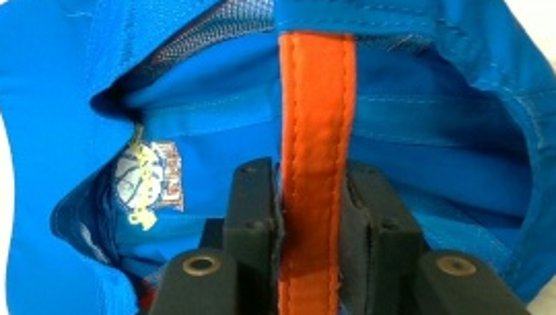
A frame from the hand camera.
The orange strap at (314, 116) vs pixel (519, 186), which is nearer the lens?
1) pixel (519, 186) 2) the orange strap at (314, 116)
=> 2)
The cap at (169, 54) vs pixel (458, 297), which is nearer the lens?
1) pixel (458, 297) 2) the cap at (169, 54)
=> 1)
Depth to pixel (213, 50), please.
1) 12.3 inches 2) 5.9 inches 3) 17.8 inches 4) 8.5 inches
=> 2)
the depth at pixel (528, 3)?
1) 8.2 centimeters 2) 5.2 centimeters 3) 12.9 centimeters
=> 3)
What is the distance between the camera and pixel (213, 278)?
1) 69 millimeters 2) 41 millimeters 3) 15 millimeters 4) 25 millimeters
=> 1)
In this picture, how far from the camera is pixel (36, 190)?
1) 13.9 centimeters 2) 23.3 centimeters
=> 2)
